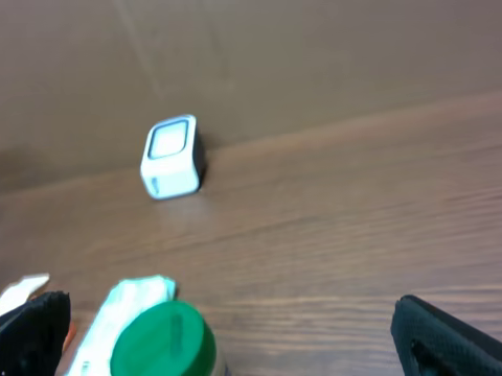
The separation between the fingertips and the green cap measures 5.7 in.
